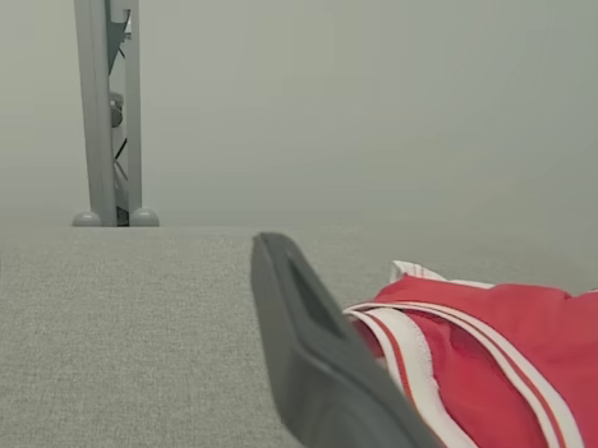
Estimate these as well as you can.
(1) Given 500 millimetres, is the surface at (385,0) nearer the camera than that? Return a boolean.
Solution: False
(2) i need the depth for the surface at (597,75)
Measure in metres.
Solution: About 0.854 metres.
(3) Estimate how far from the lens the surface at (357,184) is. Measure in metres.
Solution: 0.863 metres or so.
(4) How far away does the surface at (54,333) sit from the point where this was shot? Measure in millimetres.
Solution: Somewhere near 367 millimetres.
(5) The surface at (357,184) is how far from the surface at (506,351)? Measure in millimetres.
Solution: approx 552 millimetres
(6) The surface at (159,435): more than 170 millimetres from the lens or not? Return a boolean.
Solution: True
